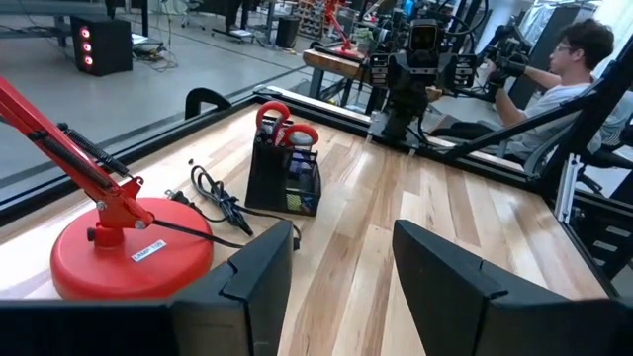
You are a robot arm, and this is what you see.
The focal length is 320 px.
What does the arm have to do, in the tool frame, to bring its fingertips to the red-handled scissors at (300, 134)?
Left 3.4 cm, down 2.8 cm and forward 30.1 cm.
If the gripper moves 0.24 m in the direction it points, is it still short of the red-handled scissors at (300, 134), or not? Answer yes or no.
Yes.
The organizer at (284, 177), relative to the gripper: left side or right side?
Left.
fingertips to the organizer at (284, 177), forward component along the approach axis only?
31.0 cm.
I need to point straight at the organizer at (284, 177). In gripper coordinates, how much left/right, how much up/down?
Left 5.7 cm and down 8.8 cm.
